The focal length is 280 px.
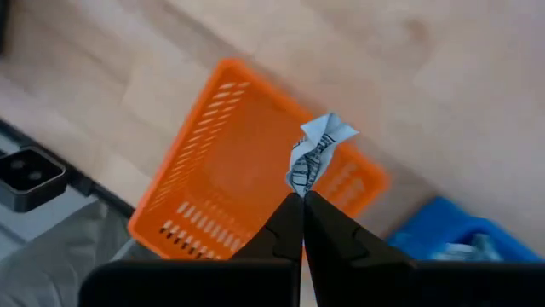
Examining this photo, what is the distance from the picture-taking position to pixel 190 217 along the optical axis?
23.8 cm

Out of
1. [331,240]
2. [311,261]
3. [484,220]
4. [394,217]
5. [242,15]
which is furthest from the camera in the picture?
[394,217]

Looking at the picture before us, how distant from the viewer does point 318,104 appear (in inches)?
7.77

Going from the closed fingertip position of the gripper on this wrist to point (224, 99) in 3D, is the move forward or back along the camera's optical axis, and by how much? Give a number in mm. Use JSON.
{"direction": "forward", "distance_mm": 68}

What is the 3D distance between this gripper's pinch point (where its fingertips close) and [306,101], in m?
0.107

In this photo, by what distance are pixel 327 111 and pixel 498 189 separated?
130 millimetres

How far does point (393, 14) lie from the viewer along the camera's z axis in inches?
6.60

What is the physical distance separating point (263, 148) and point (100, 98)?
14.9 cm

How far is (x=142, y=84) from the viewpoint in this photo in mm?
223

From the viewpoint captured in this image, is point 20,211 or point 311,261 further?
point 20,211

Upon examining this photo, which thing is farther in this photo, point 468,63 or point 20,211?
point 20,211

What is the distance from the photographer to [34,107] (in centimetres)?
25.6

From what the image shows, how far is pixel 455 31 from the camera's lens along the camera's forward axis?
0.164 metres

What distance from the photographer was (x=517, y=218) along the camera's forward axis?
19.4 cm

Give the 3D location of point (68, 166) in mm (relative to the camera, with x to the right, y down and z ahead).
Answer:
(-199, 11, 267)

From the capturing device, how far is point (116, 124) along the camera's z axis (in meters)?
0.242

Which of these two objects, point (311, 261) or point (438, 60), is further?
point (438, 60)

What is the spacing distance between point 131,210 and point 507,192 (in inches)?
12.37

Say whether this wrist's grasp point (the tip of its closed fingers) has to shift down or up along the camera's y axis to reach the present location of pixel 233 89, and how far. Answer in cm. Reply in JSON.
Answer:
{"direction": "up", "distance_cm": 6.1}

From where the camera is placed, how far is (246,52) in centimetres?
19.6

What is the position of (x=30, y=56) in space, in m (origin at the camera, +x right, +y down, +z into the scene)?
(-0.210, -0.085, 0.237)

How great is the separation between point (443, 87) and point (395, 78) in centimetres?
3.0

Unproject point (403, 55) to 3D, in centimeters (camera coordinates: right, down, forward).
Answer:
(8.2, -6.3, 17.4)

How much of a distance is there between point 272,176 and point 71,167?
20.1cm

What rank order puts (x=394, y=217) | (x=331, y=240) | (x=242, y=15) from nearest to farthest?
(x=331, y=240), (x=242, y=15), (x=394, y=217)

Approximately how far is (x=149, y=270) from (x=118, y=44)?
0.759 feet

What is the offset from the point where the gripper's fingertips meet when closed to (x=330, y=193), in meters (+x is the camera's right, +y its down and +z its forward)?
(0.031, 0.009, 0.092)
